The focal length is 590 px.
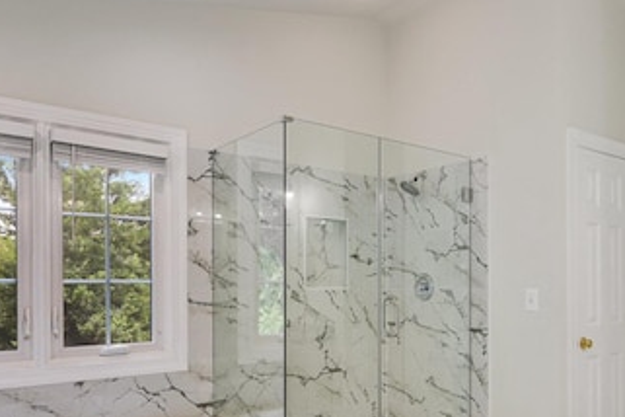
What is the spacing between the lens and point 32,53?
2.99 meters

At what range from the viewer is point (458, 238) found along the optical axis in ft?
11.3

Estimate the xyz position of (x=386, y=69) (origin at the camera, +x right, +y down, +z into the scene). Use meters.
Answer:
(0.52, -0.93, 4.10)

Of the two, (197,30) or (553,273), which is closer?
(553,273)

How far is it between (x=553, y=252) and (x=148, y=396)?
2.20 m

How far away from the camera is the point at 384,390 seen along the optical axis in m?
3.32

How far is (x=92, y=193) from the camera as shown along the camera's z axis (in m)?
3.13

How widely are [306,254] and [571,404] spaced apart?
63.0 inches

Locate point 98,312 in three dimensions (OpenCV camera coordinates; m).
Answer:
(-1.03, 0.53, 3.06)

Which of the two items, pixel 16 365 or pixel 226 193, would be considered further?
pixel 226 193

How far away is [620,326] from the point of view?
3.13m

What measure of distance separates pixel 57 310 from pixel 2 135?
2.64 feet

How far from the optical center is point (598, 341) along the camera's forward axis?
9.84 feet

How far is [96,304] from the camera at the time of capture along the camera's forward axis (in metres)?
3.06

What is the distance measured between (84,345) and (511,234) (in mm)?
2266

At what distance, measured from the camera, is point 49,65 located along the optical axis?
9.92ft

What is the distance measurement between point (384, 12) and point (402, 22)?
0.17 meters

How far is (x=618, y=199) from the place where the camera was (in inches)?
126

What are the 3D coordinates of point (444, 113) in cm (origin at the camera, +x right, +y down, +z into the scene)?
(83, -57, 363)

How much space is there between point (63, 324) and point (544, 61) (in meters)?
2.71
